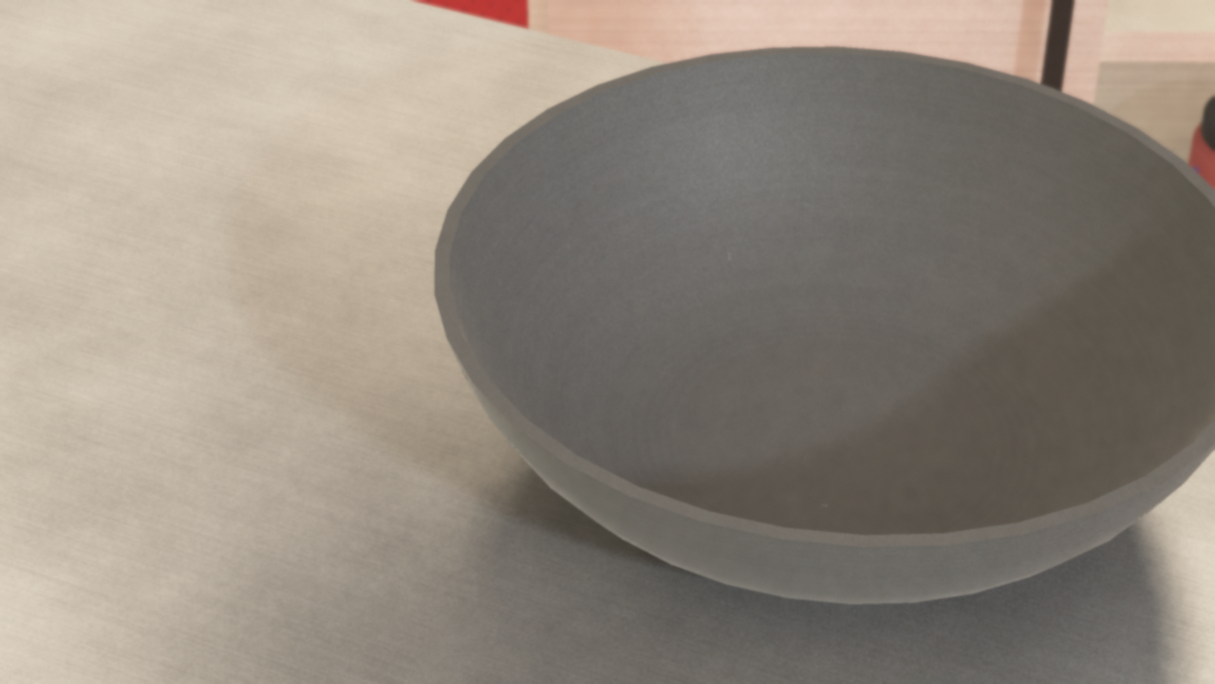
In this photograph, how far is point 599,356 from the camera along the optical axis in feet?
1.757

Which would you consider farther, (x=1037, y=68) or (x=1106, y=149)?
(x=1037, y=68)

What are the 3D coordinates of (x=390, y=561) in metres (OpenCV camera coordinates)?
(-0.042, 0.043, 0.501)

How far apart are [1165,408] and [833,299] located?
0.274 ft

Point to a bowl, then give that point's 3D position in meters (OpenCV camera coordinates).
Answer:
(840, 318), at (0.050, -0.005, 0.556)

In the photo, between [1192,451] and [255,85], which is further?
[255,85]

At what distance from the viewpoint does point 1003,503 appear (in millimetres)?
509

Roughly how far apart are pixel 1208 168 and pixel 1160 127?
0.551ft

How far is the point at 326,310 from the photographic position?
1.849ft

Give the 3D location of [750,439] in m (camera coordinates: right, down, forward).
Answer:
(0.029, 0.020, 0.525)

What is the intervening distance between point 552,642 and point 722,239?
115 millimetres

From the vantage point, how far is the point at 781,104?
1.848 feet

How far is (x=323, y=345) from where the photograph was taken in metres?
0.554

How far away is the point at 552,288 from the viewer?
0.535m

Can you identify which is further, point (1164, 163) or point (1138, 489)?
point (1164, 163)

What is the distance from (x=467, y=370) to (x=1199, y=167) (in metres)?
1.048

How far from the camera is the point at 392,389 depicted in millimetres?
542

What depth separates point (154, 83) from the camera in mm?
635
